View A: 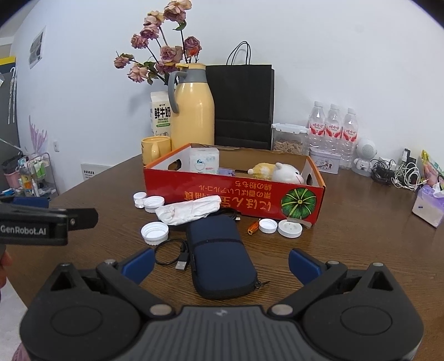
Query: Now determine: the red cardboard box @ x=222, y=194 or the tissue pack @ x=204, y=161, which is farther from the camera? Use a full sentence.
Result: Seen from the camera, of the red cardboard box @ x=222, y=194 and the tissue pack @ x=204, y=161 the further one is the tissue pack.
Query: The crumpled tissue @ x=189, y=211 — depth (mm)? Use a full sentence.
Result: The distance from the camera to the crumpled tissue @ x=189, y=211 is 318 mm.
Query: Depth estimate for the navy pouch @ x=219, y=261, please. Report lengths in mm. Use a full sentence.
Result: From the viewpoint of this photo, the navy pouch @ x=219, y=261 is 228 mm away.
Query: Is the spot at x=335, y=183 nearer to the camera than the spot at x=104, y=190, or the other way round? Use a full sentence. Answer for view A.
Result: Between the spot at x=104, y=190 and the spot at x=335, y=183, the one that comes first in depth is the spot at x=104, y=190.
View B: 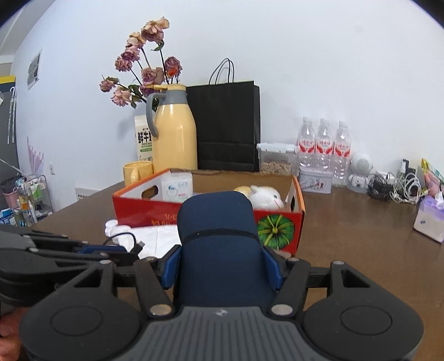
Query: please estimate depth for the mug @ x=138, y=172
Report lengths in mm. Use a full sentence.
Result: The range from the camera to the mug @ x=138, y=172 is 548 mm.
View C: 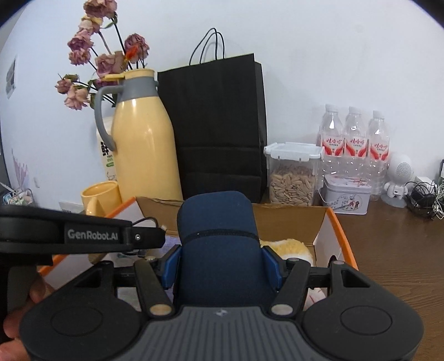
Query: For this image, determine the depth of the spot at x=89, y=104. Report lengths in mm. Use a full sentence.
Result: The range from the camera to the spot at x=89, y=104 is 429 mm.
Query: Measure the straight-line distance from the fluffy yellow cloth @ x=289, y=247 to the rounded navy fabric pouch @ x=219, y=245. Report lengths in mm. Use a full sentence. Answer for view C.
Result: In the real scene, the fluffy yellow cloth @ x=289, y=247 and the rounded navy fabric pouch @ x=219, y=245 are separated by 117 mm, point to point.
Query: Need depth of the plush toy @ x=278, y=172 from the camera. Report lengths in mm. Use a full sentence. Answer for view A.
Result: Relative to the camera, the plush toy @ x=278, y=172 sits at a depth of 375 mm.
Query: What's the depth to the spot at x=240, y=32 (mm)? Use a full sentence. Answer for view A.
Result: The depth of the spot at x=240, y=32 is 598 mm.
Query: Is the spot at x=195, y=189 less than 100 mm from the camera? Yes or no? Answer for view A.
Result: no
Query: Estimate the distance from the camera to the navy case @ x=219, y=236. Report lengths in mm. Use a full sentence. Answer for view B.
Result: In camera coordinates, the navy case @ x=219, y=236 has a depth of 132 mm.
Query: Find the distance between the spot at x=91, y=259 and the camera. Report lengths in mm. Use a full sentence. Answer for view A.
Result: The camera is separated from the spot at x=91, y=259 by 248 mm.
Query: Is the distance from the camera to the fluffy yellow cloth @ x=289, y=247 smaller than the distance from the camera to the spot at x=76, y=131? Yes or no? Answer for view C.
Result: yes
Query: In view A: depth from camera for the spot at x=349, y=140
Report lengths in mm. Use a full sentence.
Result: Along the camera's viewing axis, the spot at x=349, y=140 is 605 mm out.
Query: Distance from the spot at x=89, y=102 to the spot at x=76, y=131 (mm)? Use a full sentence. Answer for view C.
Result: Between the spot at x=76, y=131 and the spot at x=89, y=102, the distance is 441 mm.
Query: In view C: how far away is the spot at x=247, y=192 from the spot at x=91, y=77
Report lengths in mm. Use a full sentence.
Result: A string stretched from the spot at x=91, y=77 to the spot at x=247, y=192 would measure 758 mm.
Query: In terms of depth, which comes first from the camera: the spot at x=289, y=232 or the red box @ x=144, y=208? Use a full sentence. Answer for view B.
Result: The nearer to the camera, of the spot at x=289, y=232 and the red box @ x=144, y=208, is the spot at x=289, y=232.
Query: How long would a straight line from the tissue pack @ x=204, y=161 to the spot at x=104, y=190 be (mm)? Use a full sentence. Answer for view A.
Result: A string stretched from the tissue pack @ x=204, y=161 to the spot at x=104, y=190 would measure 261 mm.
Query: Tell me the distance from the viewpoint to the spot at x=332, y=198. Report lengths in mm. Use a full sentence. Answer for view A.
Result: Relative to the camera, the spot at x=332, y=198 sits at a depth of 442 mm.
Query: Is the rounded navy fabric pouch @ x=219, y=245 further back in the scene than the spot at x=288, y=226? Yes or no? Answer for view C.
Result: no
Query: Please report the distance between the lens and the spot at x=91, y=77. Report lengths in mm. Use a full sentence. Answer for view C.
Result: The photo places the spot at x=91, y=77 at a depth of 594 mm.
